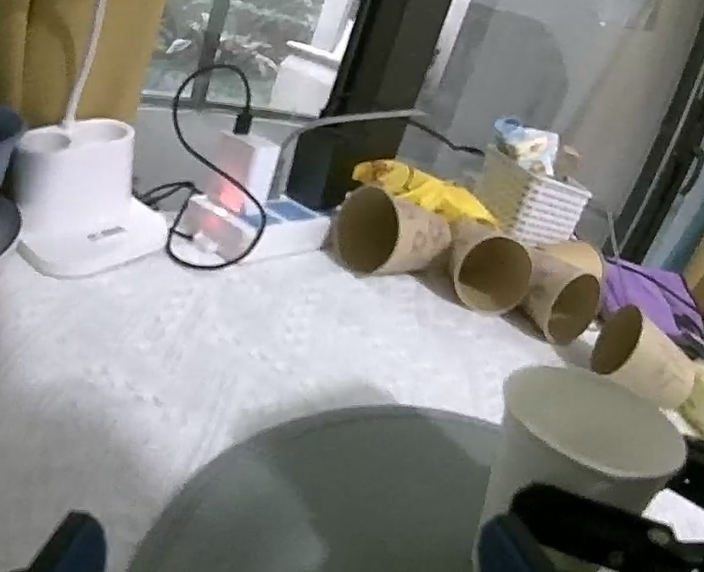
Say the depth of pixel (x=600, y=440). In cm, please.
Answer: 17.5 cm
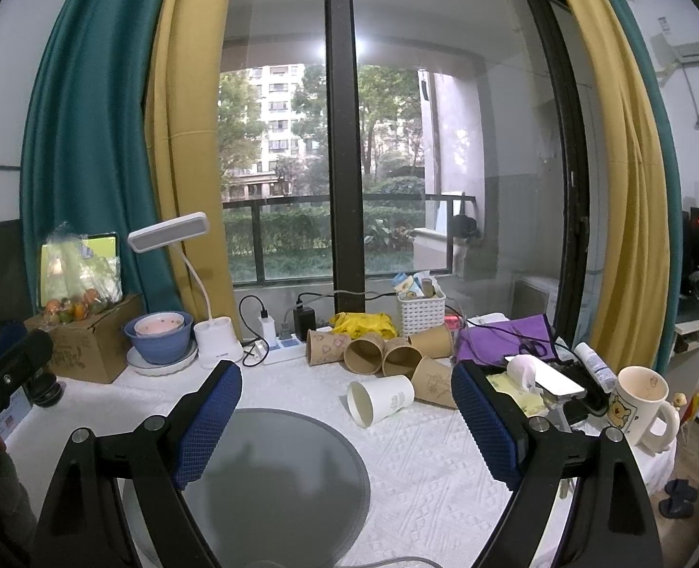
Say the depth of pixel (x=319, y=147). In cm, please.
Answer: 69.2 cm
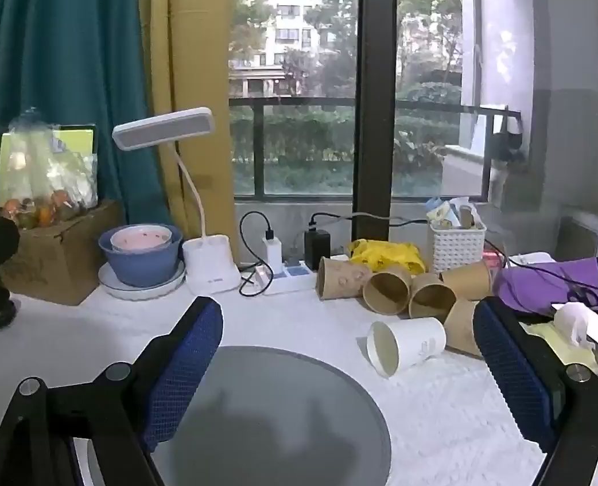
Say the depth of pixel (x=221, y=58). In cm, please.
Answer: 53.5 cm
